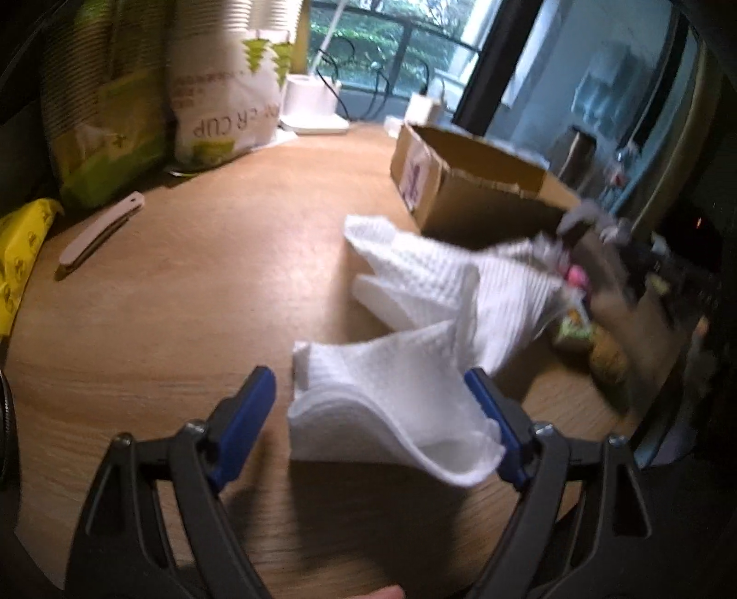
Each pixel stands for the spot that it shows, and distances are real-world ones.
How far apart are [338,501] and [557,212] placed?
31.6 cm

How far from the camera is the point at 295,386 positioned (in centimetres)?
13.7

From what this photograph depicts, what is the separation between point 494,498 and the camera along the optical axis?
0.12 m

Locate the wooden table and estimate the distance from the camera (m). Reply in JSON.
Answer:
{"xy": [184, 299], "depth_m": 0.148}

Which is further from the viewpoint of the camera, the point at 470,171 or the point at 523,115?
the point at 523,115

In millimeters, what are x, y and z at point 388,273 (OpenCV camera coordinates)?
(14, -15, 176)

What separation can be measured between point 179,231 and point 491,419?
0.746 feet

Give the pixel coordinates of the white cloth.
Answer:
[415, 323]

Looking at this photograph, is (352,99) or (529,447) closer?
(529,447)

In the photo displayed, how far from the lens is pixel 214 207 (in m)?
0.20

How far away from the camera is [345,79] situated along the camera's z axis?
5.038 ft

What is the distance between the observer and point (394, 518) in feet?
0.35

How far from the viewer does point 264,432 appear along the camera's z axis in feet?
0.39

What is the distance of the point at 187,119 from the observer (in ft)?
0.61

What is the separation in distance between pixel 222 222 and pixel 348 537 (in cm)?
22.3

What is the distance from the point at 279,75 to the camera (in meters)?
0.22

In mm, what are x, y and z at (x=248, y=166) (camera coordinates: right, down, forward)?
(-123, -136, 254)

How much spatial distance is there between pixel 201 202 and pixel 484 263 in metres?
0.24
